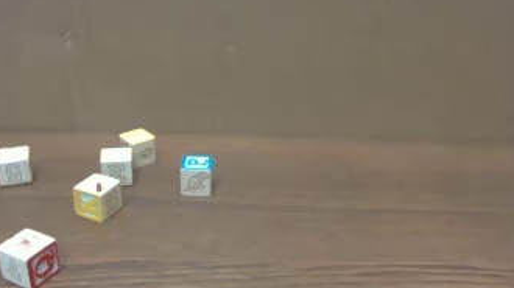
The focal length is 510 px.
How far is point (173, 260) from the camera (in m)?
0.409
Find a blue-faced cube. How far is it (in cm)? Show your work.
Location: (198, 164)
Endpoints: (197, 154), (197, 195)
Size in the image = 195 − 154 = 41 px
True size ≈ 4.0 cm
Distance from the camera = focal length × true size ÷ size in the image = 510 × 4.0 ÷ 41 = 49.8 cm
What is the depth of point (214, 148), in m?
0.606
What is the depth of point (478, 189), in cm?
53.0
